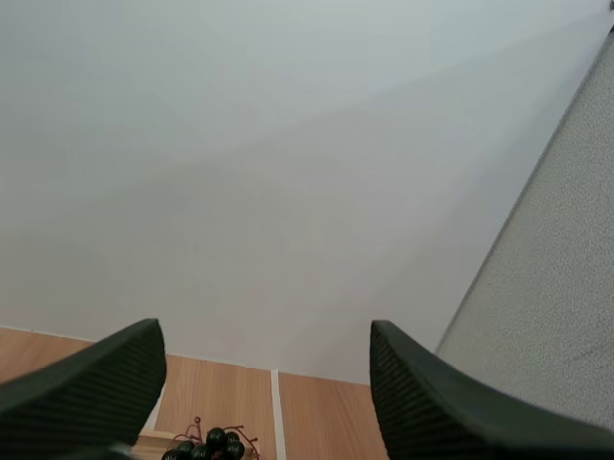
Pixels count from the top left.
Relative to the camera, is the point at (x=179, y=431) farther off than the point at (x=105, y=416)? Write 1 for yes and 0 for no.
1
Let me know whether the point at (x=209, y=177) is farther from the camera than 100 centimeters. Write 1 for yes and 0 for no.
0
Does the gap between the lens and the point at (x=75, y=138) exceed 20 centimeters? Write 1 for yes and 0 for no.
1
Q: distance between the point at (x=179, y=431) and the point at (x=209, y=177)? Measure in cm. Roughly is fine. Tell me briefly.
About 31 centimeters apart.
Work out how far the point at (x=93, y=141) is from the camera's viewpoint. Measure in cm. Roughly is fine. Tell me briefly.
42 centimeters, roughly.
